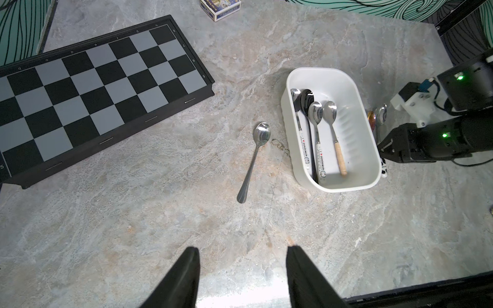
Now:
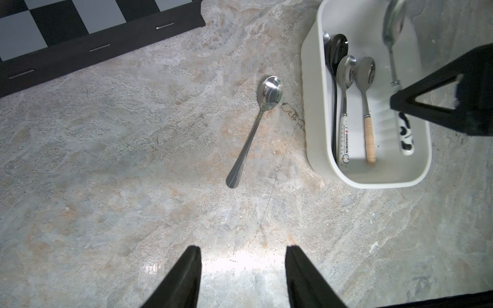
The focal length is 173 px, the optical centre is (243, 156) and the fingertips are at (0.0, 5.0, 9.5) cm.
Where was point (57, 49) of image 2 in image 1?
[129, 124]
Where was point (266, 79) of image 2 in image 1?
[258, 124]
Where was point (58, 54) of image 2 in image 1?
[128, 126]
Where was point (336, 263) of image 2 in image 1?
[328, 257]
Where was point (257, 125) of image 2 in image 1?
[255, 156]
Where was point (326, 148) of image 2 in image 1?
[303, 167]
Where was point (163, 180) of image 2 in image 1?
[192, 201]
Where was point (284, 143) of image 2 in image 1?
[276, 167]
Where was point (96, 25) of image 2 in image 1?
[151, 107]
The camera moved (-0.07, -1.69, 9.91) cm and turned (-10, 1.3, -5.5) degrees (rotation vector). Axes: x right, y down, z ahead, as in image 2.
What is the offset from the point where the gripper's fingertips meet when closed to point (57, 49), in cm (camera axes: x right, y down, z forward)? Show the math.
Same point in image 1: (129, 124)
Lens distortion: small
Without the rotation = (129, 124) rotated by (10, -1.3, 5.5) degrees = (122, 79)
Disparity in x = 122 − 57 = 65 px
Pixels from centre = 122 − 243 = -121 px
Depth = (focal length × move right − pixels from centre × move ahead) ÷ disparity = (173 × (-0.07) − (-121) × 9.91) ÷ 65 = (-12.11 − (-1199.11)) ÷ 65 = 1187 ÷ 65 = 18.3 cm
Right of the camera ≈ -19.7 cm
Down from the camera ≈ -10.6 cm
From the fingertips = (right, down, depth) − fingertips = (-19.7, -10.6, 18.3) − (0.0, 5.0, 9.5) = (-19.7, -15.6, 8.8) cm
Is that point where the fingertips would close? no
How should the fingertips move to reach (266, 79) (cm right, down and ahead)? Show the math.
Same point in image 1: (258, 124)
Lens distortion: small, but non-square pixels can throw off triangulation
Estimated depth ≈ 24.3 cm
Right of the camera ≈ 3.2 cm
Down from the camera ≈ -10.2 cm
From the fingertips = (right, down, depth) − fingertips = (3.2, -10.2, 24.3) − (0.0, 5.0, 9.5) = (3.2, -15.2, 14.8) cm
Is that point where the fingertips would close? no
